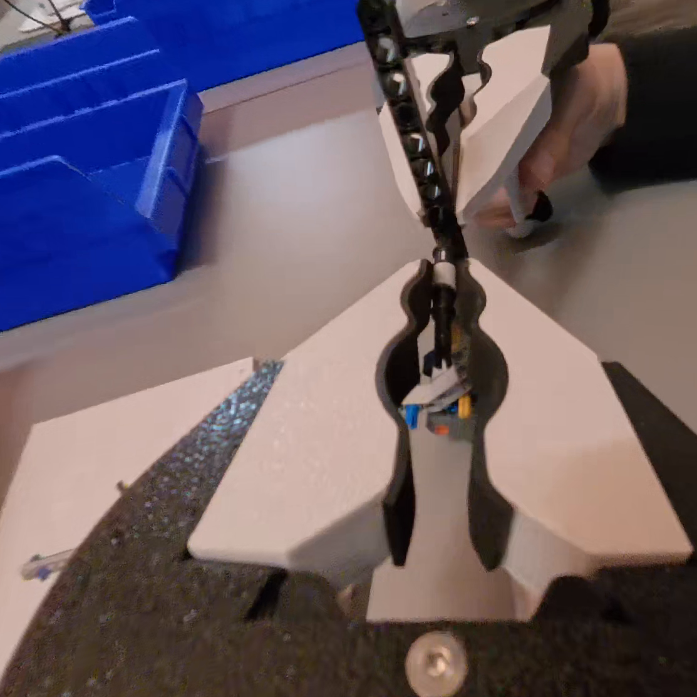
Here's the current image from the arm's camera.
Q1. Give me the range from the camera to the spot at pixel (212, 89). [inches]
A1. 22.6

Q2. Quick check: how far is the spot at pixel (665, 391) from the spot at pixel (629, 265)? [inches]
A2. 3.1

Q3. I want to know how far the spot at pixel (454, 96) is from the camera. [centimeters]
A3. 19.6

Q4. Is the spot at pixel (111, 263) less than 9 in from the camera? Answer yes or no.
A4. No.

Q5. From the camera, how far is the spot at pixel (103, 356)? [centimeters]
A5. 34.0

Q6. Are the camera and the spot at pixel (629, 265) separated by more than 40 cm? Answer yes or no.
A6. No.

